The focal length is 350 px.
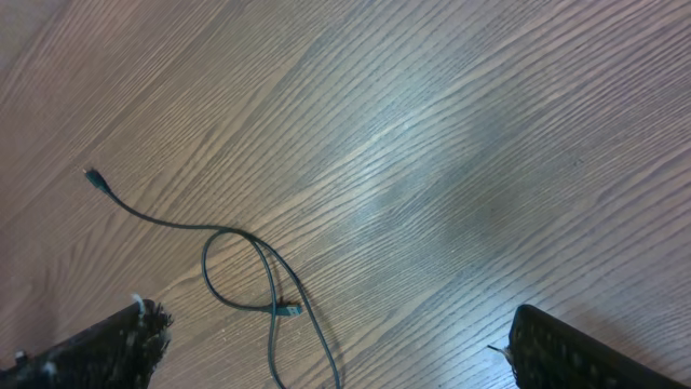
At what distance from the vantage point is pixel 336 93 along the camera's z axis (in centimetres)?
36.9

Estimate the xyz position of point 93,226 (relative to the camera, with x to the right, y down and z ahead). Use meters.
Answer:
(-0.331, 0.045, 0.462)

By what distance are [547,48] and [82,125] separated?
547 millimetres

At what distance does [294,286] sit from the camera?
39.9 cm

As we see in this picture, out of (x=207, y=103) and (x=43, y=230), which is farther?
(x=43, y=230)

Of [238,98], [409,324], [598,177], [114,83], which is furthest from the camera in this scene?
[114,83]

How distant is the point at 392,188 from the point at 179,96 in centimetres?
27.4

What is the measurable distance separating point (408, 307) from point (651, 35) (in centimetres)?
33.1

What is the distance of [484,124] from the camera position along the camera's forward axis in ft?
1.11

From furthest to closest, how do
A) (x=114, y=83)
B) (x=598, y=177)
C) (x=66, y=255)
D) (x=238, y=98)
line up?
(x=66, y=255)
(x=114, y=83)
(x=238, y=98)
(x=598, y=177)

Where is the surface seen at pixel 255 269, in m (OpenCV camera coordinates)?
(-0.101, 0.089, 0.408)

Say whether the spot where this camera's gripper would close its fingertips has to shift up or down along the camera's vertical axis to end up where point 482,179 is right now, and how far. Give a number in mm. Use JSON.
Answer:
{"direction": "up", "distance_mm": 47}

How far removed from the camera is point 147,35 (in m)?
0.42

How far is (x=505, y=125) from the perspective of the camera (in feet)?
1.09

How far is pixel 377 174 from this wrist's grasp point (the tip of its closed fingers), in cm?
27.9

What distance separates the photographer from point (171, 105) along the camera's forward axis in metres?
0.42

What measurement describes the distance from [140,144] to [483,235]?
16.23 inches

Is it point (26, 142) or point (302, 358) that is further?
point (26, 142)

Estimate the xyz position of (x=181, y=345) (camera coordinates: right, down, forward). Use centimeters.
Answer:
(-20.4, 19.4, 44.2)

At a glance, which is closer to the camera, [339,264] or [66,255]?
[339,264]

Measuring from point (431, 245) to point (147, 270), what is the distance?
1.163 feet

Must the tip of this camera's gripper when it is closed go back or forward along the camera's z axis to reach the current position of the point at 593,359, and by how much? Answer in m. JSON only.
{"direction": "back", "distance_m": 0.028}

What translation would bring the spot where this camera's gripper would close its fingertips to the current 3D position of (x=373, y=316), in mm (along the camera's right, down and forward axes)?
(33, 99, 284)

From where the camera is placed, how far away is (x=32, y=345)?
50.5 centimetres

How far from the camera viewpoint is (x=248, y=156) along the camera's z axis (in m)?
0.40

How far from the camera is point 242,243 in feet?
1.34
